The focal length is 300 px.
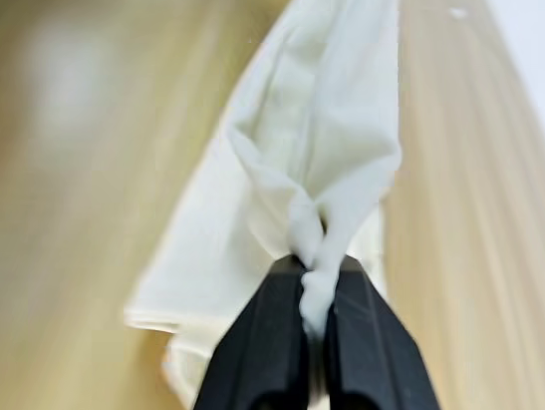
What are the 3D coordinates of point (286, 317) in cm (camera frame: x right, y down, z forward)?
(0.3, 2.3, 5.9)

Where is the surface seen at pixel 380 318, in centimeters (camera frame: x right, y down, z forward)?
(2.1, 2.3, 5.7)

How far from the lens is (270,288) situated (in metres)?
0.06

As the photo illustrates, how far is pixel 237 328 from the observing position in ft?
0.19

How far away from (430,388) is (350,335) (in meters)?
0.02

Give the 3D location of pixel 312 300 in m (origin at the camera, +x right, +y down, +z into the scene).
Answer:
(0.009, 0.021, 0.063)

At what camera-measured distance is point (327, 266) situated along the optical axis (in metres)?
0.07

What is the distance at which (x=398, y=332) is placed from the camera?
5.6 cm

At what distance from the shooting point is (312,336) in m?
0.06

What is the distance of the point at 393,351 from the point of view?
5.5 cm

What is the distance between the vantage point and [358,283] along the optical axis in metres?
0.06

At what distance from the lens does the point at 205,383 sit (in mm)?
54

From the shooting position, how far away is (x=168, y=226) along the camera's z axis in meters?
0.20

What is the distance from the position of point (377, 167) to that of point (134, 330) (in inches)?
6.04
